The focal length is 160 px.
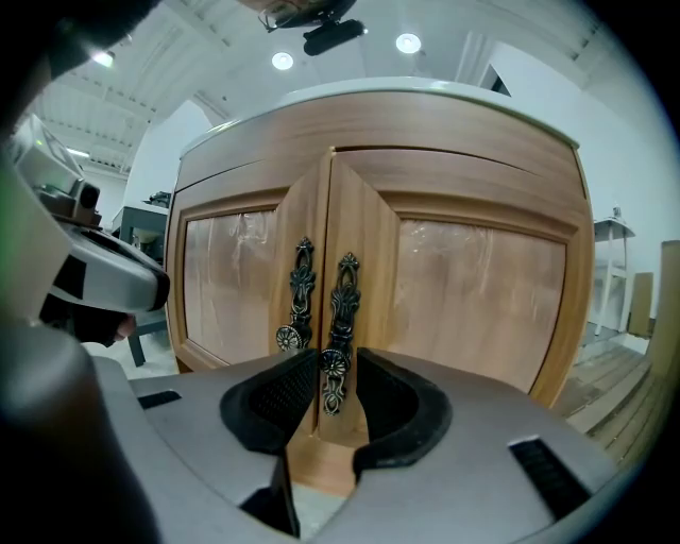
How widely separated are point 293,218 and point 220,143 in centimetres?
18.2

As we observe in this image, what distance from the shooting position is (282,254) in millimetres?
124

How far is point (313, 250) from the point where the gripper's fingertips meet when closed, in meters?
0.066

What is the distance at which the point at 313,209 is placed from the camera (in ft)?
0.384

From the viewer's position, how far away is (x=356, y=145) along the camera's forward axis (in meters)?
0.111

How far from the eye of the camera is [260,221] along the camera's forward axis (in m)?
0.136

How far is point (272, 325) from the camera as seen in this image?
0.129m

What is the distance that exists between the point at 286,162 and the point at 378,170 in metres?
0.084

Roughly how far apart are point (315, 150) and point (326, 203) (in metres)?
0.055

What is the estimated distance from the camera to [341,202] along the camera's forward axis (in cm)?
11.2

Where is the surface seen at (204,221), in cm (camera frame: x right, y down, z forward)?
(-17.2, -5.6, 16.2)

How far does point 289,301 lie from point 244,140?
190 mm

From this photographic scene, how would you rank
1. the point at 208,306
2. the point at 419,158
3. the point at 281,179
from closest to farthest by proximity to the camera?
the point at 419,158 < the point at 281,179 < the point at 208,306

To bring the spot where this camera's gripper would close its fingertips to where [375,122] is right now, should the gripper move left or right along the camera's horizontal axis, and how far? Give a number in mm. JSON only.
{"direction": "right", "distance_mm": 38}

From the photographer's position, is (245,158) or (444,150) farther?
(245,158)

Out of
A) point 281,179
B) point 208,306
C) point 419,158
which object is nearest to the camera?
point 419,158

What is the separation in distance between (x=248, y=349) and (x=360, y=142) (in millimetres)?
223

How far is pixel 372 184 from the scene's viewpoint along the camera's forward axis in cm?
11.3

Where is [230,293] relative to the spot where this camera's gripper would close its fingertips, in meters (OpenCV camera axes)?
(-0.110, -0.023, 0.041)

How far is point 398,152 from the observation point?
10.3cm

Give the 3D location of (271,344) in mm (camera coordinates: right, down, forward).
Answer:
(-65, 76, 136)

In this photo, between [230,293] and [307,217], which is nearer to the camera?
[307,217]

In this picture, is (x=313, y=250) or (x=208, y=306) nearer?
(x=313, y=250)

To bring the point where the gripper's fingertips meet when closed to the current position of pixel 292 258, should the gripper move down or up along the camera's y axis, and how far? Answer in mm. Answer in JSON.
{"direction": "up", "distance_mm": 58}

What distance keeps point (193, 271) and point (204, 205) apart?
88mm

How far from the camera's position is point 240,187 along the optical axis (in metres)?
0.140

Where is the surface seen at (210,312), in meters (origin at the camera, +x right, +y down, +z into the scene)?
(-0.157, 0.058, 0.158)
